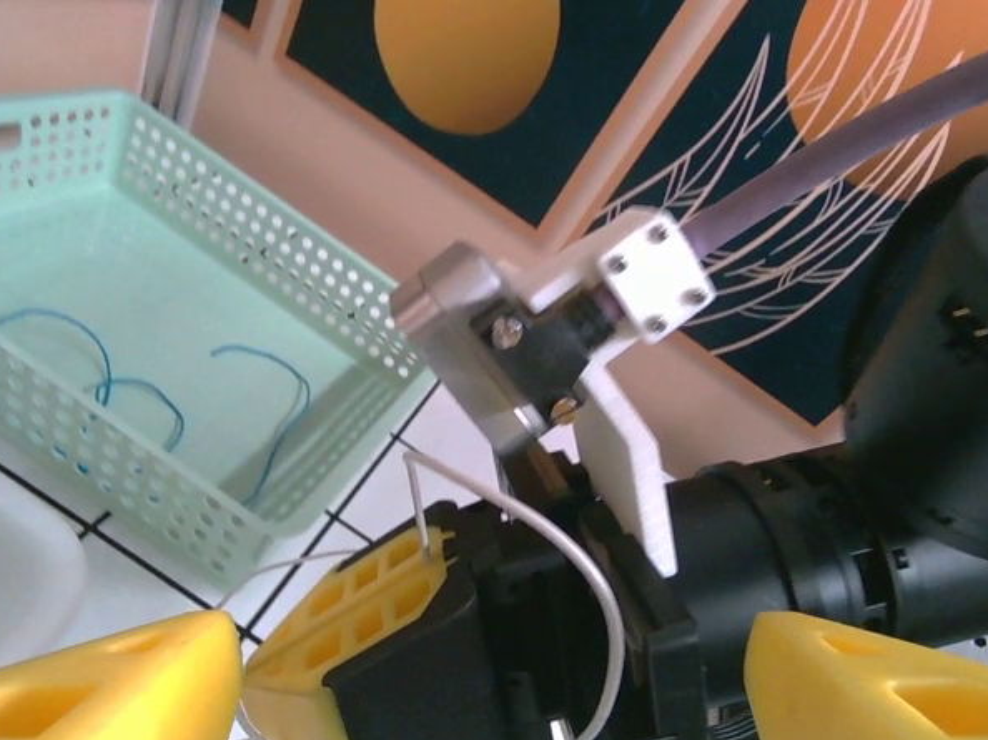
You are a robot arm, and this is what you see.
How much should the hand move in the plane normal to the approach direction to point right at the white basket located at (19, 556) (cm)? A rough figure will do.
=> Left: 17 centimeters, down: 8 centimeters
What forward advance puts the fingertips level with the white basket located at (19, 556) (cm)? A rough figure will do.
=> 11 centimeters
